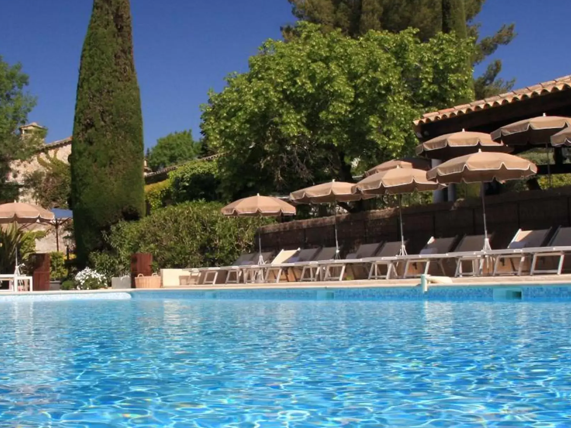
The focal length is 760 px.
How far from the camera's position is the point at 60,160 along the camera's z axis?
122ft

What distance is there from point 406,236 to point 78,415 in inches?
544

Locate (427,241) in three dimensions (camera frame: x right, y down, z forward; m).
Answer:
(3.10, 0.60, 16.99)

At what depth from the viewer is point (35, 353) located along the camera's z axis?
6832 millimetres

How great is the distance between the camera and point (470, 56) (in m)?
22.9

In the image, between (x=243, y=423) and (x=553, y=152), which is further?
(x=553, y=152)

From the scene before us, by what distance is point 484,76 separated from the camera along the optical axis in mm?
31425

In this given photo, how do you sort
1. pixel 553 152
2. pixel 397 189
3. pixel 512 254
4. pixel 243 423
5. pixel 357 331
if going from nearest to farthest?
pixel 243 423 → pixel 357 331 → pixel 512 254 → pixel 397 189 → pixel 553 152

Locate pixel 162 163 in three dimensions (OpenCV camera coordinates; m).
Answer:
(-9.03, -3.70, 55.27)

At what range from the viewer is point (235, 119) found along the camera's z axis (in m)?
21.5

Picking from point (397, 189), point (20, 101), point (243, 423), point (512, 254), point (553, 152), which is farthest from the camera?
point (20, 101)

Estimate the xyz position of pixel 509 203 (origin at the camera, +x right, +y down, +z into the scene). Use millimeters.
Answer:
(4423, -209, 15461)

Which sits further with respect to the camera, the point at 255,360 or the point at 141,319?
the point at 141,319

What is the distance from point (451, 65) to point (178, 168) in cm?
1109

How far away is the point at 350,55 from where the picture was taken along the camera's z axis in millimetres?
21221

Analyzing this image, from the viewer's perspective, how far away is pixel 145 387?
4931mm

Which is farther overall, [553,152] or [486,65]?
[486,65]

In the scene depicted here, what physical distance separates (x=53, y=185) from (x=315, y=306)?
22.9 m

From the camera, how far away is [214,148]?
1010 inches

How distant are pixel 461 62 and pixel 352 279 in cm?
892

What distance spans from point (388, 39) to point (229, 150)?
5707 mm

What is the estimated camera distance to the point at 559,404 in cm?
411

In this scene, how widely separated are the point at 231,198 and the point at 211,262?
12.0 feet
